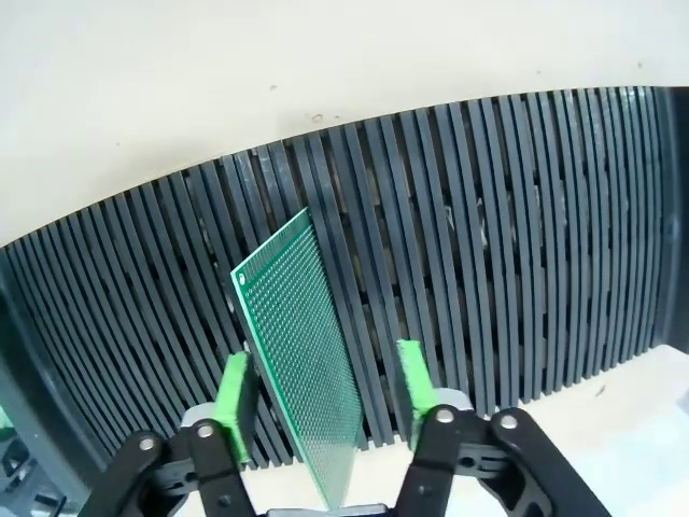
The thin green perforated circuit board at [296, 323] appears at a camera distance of 14 cm.
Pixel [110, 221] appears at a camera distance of 17 cm.
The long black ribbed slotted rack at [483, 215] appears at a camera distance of 18 cm.
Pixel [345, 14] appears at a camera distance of 16 cm.
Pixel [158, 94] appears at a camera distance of 17 cm.
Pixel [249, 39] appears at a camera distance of 16 cm.
